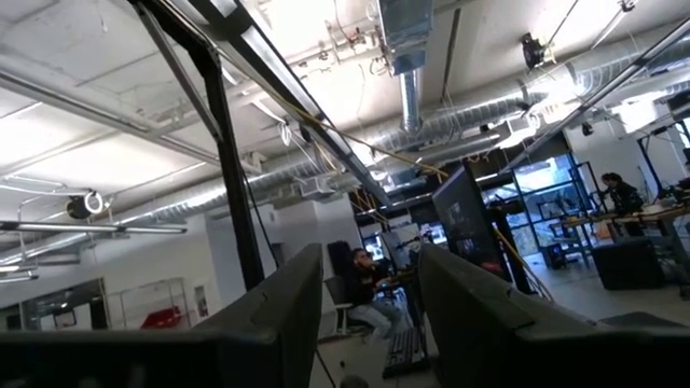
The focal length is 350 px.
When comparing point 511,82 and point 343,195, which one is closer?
point 511,82

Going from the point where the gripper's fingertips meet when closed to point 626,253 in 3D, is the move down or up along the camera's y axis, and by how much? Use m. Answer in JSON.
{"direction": "down", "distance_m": 0.693}

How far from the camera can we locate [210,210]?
563.9 centimetres

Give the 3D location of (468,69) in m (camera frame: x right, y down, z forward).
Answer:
(1.473, -1.493, 4.064)

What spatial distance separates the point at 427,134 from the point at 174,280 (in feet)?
14.626

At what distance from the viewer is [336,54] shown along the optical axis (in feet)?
9.502

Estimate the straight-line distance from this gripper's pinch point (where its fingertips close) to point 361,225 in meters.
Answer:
5.833

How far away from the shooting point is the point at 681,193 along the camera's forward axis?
4.096 metres

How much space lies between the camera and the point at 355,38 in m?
2.836

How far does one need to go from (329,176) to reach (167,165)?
96.03 inches

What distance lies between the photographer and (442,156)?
555.5cm

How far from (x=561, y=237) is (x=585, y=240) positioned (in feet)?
1.110

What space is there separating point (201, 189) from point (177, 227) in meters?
1.014

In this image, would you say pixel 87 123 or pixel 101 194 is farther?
pixel 101 194

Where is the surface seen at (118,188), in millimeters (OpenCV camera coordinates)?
(-3119, -126, 4813)

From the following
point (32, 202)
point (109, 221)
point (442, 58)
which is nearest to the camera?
point (442, 58)

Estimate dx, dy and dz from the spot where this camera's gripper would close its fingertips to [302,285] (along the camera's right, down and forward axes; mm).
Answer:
(-19, 1, -33)

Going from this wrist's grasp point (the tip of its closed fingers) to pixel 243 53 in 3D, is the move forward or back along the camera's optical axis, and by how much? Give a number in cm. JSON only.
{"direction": "forward", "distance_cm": 158.2}

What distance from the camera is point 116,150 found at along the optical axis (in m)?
3.862

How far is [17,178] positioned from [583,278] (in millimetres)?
7503

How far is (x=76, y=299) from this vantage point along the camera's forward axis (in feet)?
16.637

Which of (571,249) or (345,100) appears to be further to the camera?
(571,249)

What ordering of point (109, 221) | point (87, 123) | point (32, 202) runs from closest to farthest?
1. point (87, 123)
2. point (32, 202)
3. point (109, 221)

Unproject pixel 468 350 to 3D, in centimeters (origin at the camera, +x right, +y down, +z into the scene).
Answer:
(2.8, 3.4, 7.6)

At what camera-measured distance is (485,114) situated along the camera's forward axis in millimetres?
4670

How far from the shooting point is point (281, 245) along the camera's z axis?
5.892 m

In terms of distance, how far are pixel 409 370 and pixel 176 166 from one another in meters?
4.399
